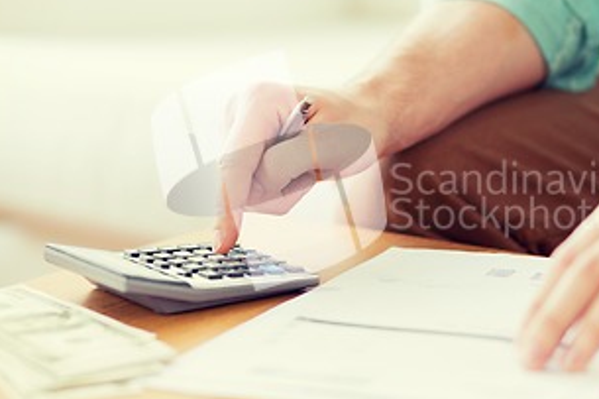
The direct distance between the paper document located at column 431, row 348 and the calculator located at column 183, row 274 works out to 163 mm.
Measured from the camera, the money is 1057 mm away.
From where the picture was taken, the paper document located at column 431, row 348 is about 1053 mm away.
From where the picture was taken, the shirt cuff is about 1440 mm away.
